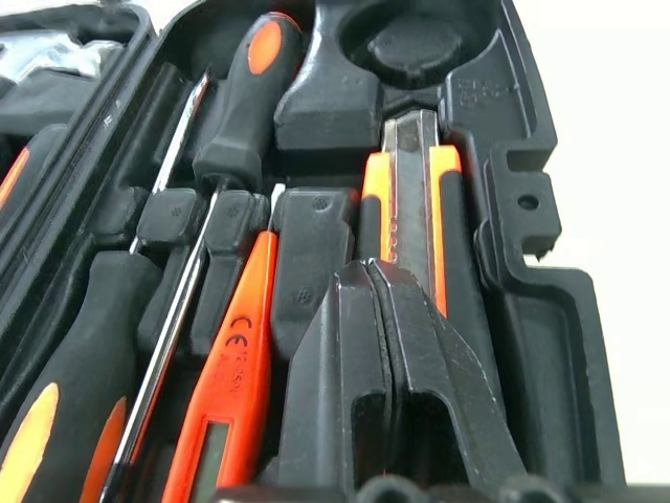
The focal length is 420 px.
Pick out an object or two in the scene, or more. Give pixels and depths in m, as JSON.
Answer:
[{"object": "utility knife", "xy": [419, 210], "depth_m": 0.116}, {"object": "slim orange tester pen", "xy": [225, 389], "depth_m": 0.096}]

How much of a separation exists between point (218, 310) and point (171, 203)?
40 millimetres

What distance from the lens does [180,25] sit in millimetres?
181

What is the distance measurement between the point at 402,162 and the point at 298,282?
0.050 m

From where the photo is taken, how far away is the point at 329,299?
0.083m

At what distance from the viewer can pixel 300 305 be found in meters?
0.105

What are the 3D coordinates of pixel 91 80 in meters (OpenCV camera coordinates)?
(-0.105, -0.075, 0.176)

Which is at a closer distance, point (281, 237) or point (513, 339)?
point (513, 339)

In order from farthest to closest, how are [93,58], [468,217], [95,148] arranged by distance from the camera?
1. [93,58]
2. [95,148]
3. [468,217]

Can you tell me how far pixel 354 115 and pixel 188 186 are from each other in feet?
0.200

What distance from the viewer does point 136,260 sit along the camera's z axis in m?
0.120

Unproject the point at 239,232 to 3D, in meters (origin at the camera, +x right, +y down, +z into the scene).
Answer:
(-0.028, -0.006, 0.119)

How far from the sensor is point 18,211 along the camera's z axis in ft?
0.426

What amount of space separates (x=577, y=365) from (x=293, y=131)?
10.6 centimetres

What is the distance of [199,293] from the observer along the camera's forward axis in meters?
0.119

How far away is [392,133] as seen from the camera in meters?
0.136

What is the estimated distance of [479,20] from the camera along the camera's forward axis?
158 millimetres

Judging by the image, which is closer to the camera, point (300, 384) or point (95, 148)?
point (300, 384)
